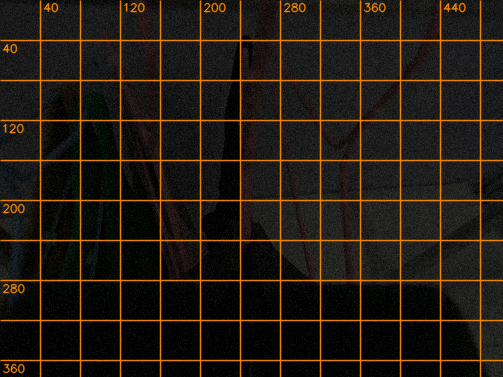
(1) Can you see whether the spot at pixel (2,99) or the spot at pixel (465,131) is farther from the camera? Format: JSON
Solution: {"value": "spot at pixel (465,131)"}
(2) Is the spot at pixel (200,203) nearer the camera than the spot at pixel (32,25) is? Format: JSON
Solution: {"value": false}
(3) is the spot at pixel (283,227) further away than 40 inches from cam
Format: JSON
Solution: {"value": false}
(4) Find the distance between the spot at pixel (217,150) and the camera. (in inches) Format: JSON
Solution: {"value_in": 19.9}
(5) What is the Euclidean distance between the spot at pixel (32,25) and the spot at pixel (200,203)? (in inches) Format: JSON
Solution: {"value_in": 15.7}
